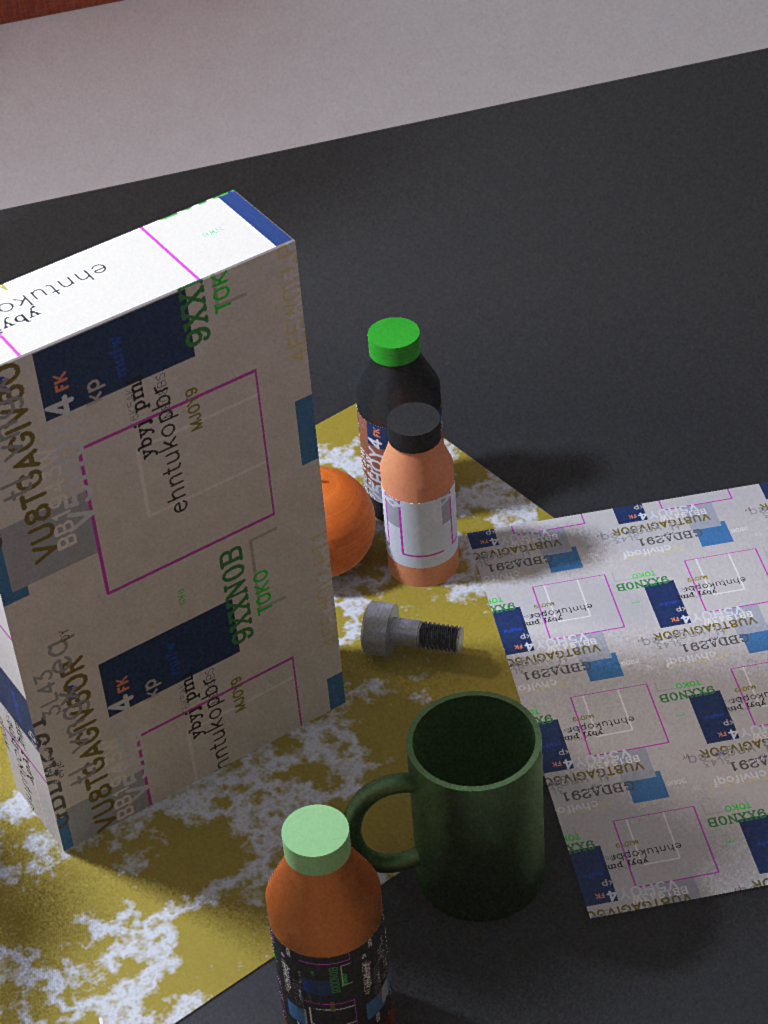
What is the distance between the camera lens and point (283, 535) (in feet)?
3.645

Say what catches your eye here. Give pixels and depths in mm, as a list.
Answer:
- box (158, 516): 1054 mm
- bottle (328, 925): 971 mm

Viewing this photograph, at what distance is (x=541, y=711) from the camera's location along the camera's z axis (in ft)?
3.931

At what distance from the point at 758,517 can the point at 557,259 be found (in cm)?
29.9

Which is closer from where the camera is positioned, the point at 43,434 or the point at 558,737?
the point at 43,434

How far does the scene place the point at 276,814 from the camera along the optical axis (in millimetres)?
1155

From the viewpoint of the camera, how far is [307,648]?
3.835 ft

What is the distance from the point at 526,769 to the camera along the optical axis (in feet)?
3.400

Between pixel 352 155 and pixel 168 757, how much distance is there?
25.08 inches

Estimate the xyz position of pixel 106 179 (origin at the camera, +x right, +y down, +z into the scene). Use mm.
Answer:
(-372, -445, 2925)

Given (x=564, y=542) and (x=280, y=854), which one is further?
(x=564, y=542)

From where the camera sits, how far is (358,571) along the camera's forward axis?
4.243 ft

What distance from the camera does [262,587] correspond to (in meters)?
1.123

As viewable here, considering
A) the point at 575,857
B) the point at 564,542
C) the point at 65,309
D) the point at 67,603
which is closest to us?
the point at 65,309

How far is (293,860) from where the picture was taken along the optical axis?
96.0cm

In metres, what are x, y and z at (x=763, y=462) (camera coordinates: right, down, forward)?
(0.234, -0.031, 1.345)

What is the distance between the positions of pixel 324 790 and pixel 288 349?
10.13 inches

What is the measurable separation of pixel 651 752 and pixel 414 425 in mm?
223
